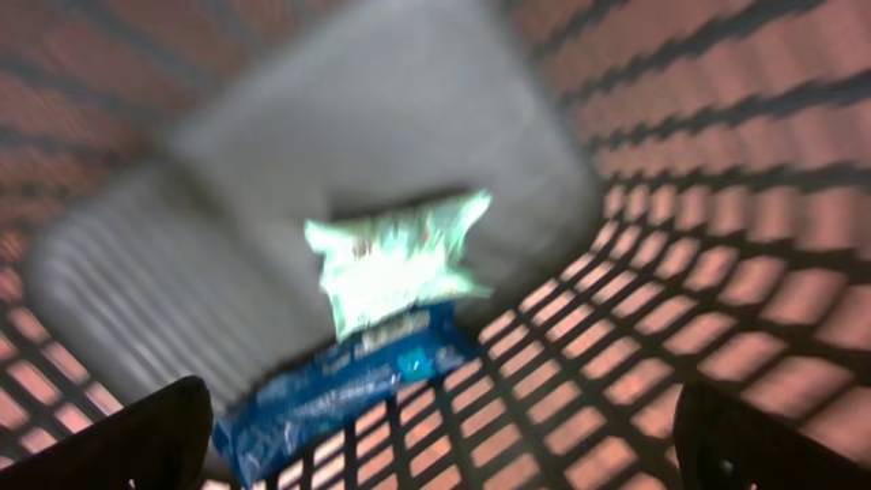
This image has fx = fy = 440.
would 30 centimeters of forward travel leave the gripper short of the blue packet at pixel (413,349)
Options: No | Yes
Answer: No
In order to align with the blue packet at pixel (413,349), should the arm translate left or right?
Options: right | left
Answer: left
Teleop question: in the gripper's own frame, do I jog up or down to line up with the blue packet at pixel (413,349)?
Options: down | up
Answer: down
